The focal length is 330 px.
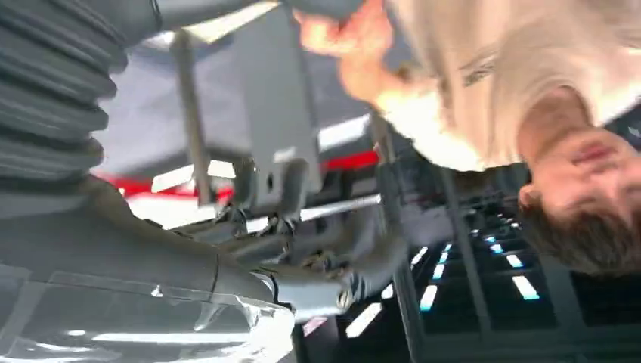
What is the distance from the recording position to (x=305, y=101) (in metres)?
0.971

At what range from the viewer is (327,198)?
839mm
